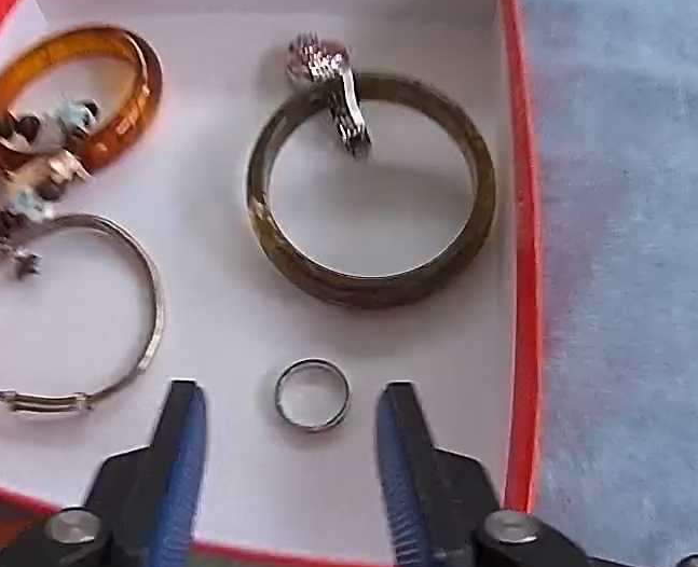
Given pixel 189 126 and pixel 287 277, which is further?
pixel 189 126

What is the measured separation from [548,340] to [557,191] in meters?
0.051

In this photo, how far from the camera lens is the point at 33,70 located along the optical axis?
0.790 feet

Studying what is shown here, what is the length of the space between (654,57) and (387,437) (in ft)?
0.661

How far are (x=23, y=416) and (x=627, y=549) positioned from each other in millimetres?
173

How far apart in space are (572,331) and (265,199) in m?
0.097

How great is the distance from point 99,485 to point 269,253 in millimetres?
113

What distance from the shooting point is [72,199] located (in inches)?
8.39

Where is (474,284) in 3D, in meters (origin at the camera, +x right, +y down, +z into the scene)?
(0.036, 0.000, 0.191)

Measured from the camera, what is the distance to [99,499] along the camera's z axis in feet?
0.276

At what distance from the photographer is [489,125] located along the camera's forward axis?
0.212 m

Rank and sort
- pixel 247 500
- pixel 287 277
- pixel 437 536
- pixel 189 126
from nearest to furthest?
pixel 437 536 → pixel 247 500 → pixel 287 277 → pixel 189 126

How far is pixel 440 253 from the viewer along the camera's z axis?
0.190 m

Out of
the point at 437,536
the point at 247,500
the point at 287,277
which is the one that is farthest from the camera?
the point at 287,277

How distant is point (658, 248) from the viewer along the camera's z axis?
0.192 meters

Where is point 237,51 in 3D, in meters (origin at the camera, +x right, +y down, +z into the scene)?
(-0.042, -0.089, 0.242)

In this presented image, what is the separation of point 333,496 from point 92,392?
0.075 meters

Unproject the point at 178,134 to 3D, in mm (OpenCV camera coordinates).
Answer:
(-60, -53, 225)

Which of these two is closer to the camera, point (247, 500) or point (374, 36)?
point (247, 500)

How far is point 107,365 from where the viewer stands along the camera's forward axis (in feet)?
0.616

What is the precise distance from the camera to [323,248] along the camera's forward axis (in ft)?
0.659

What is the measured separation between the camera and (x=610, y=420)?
16.9cm
